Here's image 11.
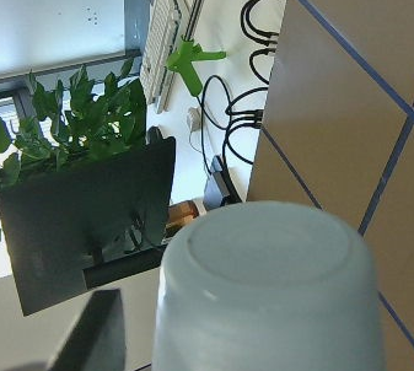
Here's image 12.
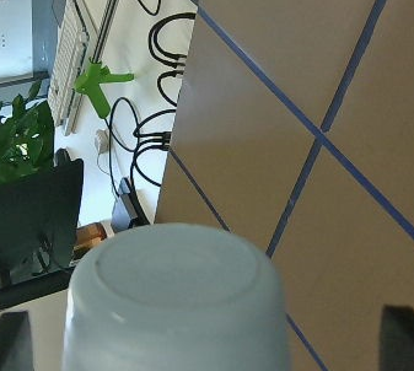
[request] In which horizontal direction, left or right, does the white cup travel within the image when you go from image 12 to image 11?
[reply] Right
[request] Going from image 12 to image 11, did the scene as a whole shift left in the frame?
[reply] No
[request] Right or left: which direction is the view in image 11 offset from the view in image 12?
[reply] Left
